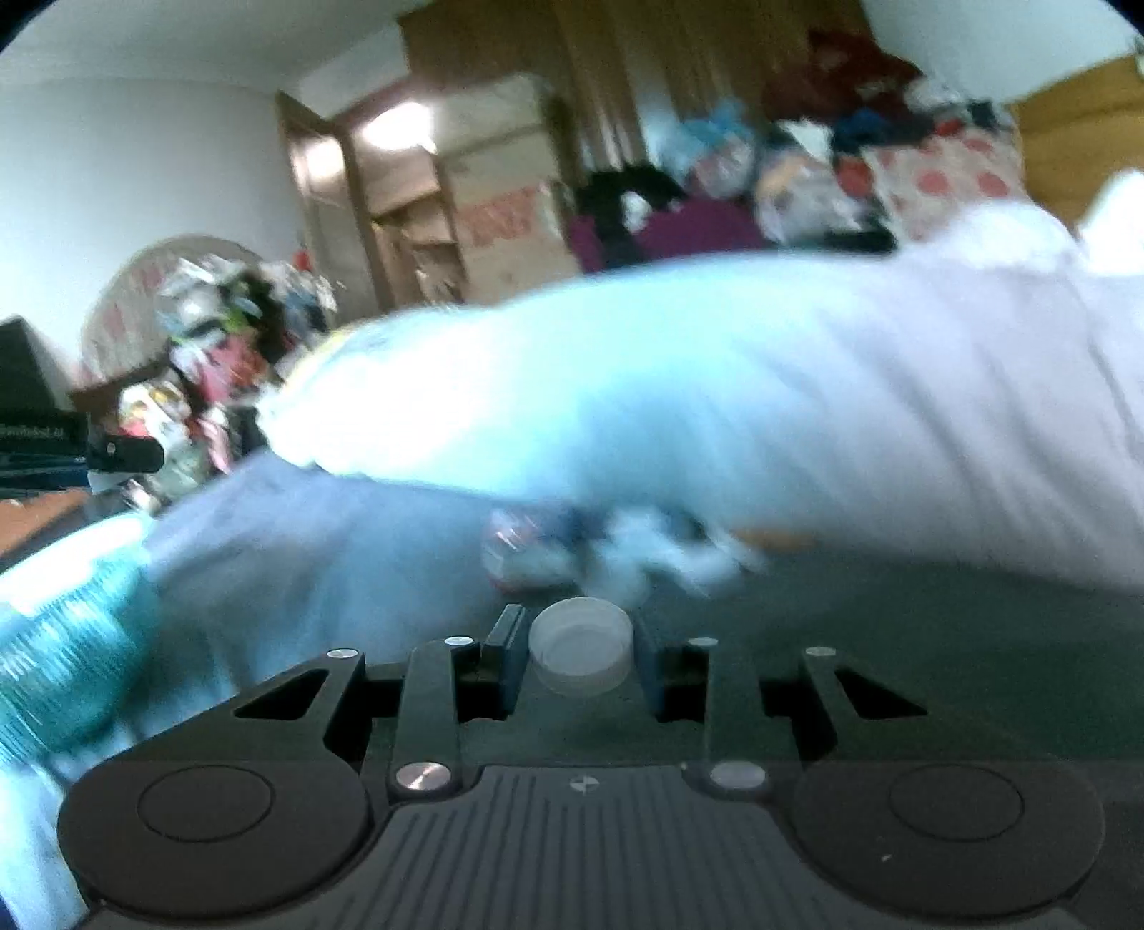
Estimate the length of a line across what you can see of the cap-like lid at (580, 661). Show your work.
True span ~ 2.6 cm
Opposite edges: (580, 597), (580, 699)
Span in the image = 699 - 597 = 102 px
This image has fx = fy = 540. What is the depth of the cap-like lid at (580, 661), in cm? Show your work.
Distance = focal length * true span / span in the image = 540 * 2.6 / 102 = 13.8 cm
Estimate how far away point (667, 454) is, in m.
0.396
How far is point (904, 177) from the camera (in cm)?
90.6
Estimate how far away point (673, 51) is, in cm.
152.5
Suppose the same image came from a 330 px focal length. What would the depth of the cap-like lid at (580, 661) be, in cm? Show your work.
Distance = focal length * true span / span in the image = 330 * 2.6 / 102 = 8.4 cm
